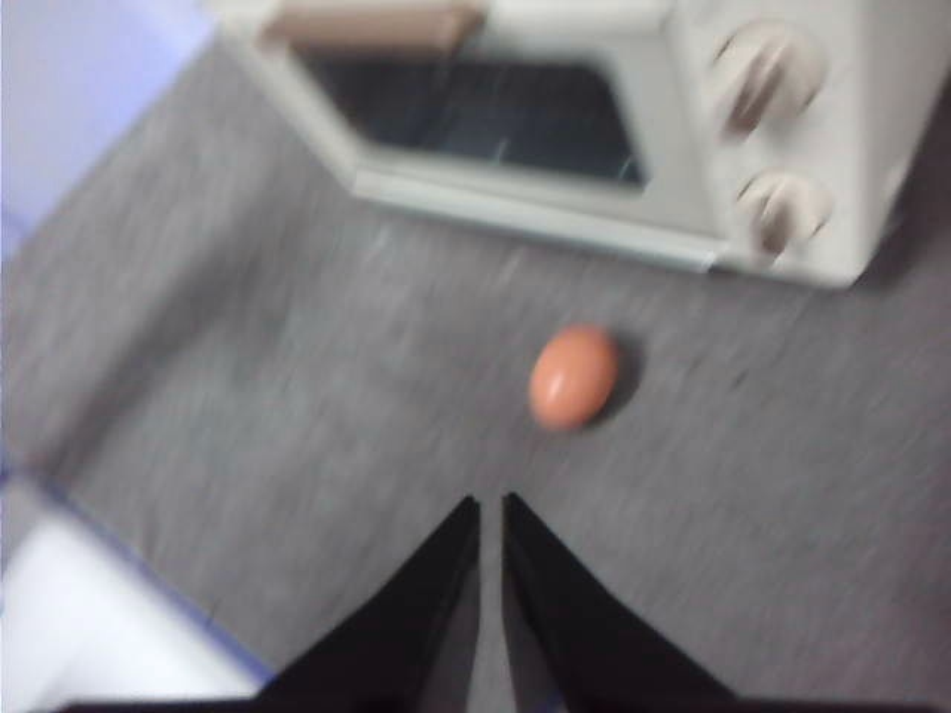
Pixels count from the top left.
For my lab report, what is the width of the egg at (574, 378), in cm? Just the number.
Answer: 4.4
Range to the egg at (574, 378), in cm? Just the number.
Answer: 34.5
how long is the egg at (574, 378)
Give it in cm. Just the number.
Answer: 6.2
